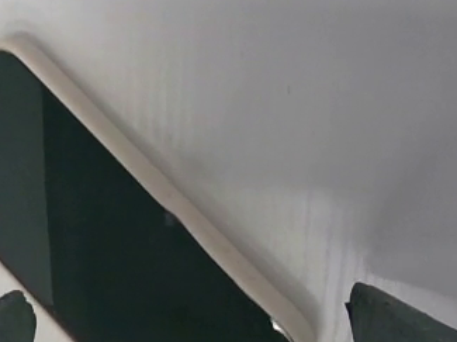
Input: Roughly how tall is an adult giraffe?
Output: An adult giraffe usually stands about 4.3 to 5.5 metres tall.
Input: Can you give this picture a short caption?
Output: Dark glossy panel with pale rim
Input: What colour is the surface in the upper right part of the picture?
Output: It is a pale grey.
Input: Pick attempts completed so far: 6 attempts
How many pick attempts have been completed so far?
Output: 6 attempts
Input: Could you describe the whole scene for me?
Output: A dark, glossy object with a pale, rounded rim lies diagonally across the left side of the view, on a smooth grey surface. Dark gripper tips poke in at the two lower corners, and soft streaks of light show on the surface.
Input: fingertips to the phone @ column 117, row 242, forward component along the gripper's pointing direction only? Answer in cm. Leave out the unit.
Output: 4
